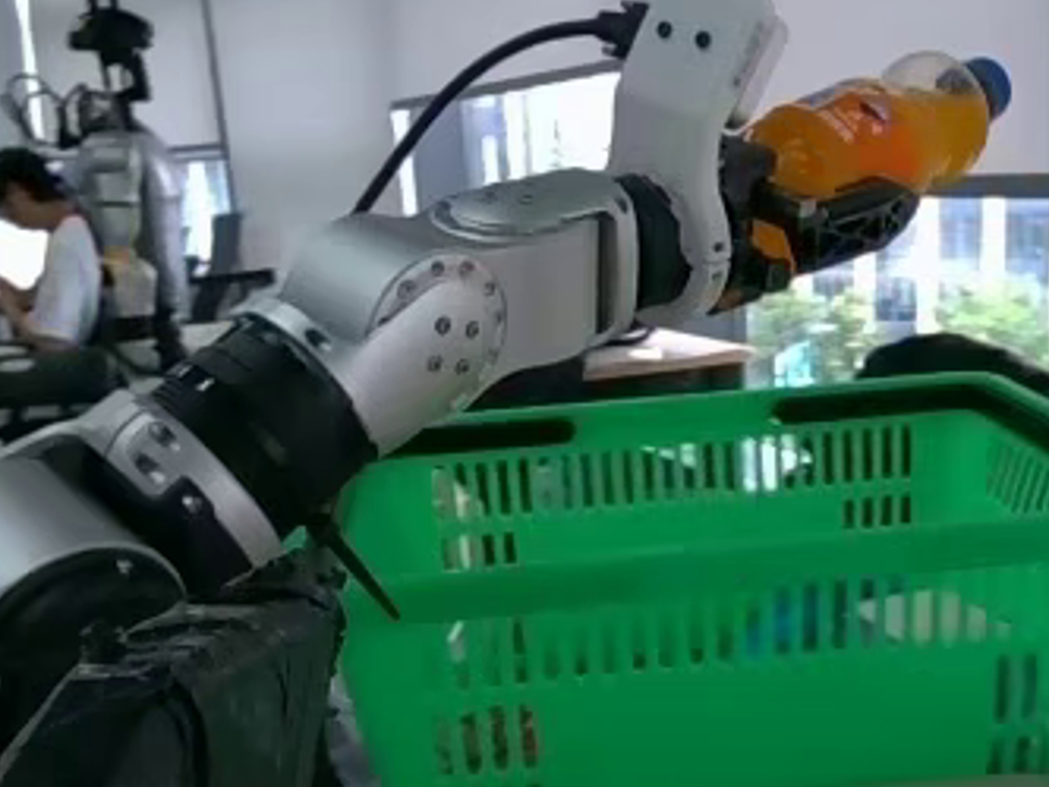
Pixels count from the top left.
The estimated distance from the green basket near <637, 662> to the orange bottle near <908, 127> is 23.7 centimetres.
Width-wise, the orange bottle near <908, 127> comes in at 4.4 centimetres.
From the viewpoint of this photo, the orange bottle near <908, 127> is 45.9 centimetres away.
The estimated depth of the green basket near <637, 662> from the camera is 52.4 centimetres.
